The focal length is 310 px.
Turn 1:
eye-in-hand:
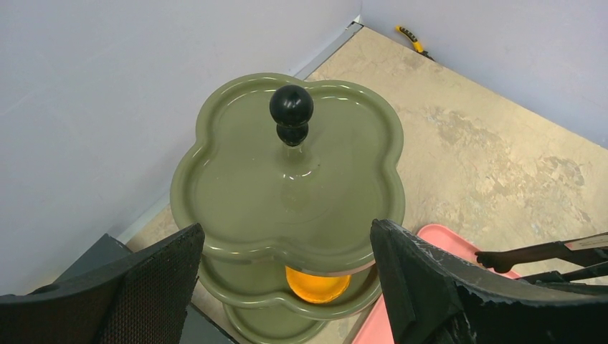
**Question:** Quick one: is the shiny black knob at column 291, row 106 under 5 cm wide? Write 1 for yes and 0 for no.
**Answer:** 1

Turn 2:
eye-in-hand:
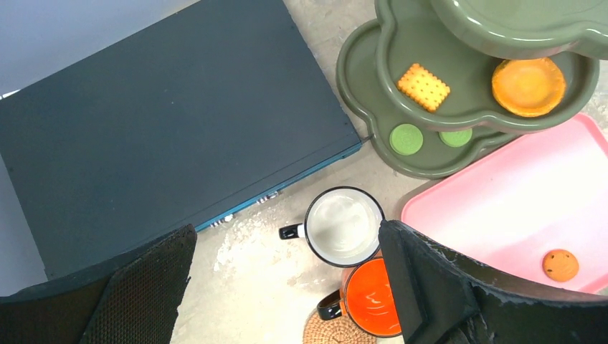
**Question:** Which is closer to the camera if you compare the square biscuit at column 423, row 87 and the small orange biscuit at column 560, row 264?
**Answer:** The square biscuit.

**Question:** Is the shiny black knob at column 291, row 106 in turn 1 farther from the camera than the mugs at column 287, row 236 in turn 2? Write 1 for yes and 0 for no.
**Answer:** 0

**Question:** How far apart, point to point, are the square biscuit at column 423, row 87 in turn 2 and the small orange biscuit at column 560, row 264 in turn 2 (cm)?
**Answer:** Approx. 32.1 cm.

